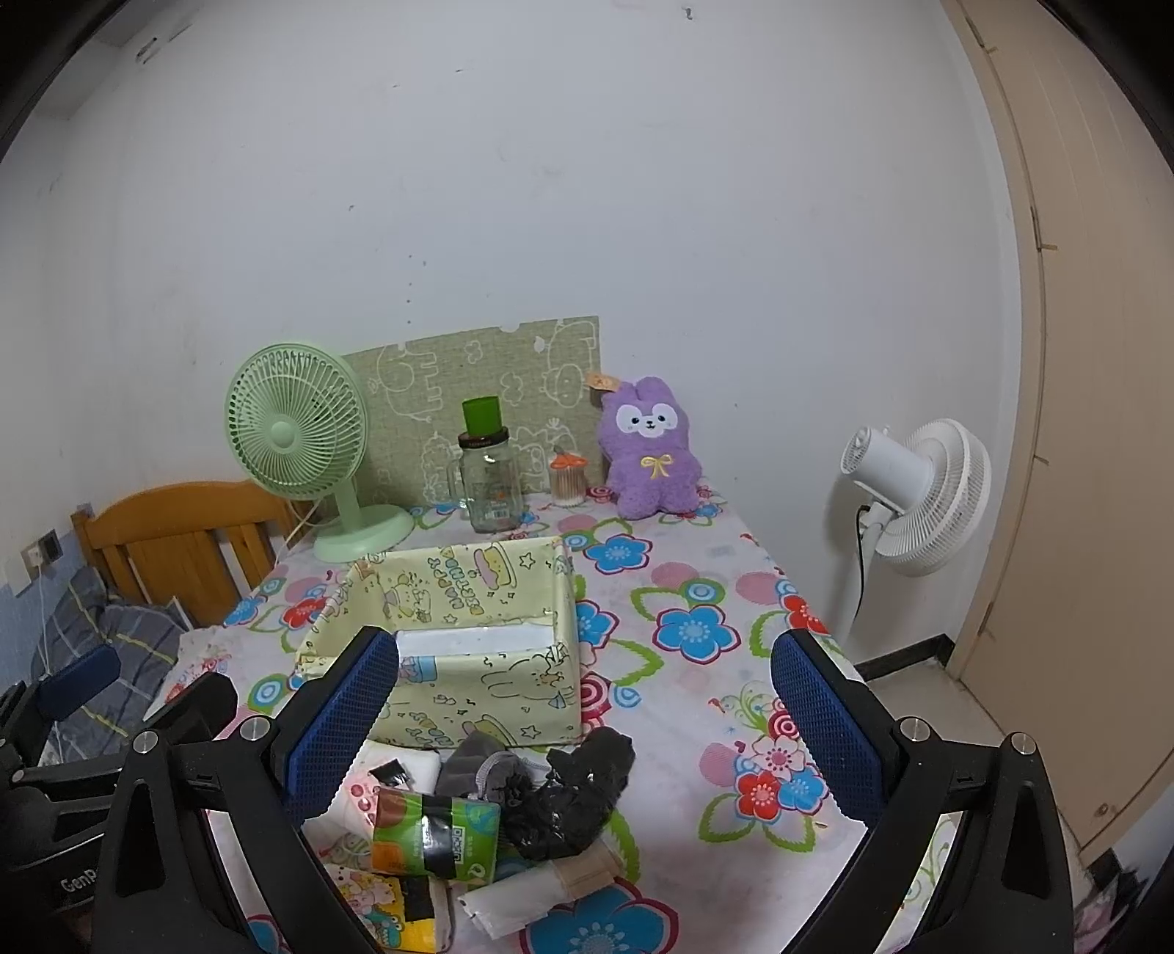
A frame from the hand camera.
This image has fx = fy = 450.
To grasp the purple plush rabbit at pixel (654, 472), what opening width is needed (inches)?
Somewhere near 4.7 inches.
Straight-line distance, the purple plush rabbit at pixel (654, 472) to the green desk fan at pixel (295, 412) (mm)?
My estimate is 476 millimetres.
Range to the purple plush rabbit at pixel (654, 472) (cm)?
Depth: 61.3 centimetres.
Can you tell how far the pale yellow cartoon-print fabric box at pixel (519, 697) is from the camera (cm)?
Approximately 27.0 centimetres.
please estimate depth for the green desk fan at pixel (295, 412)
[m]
0.460 metres from the camera.
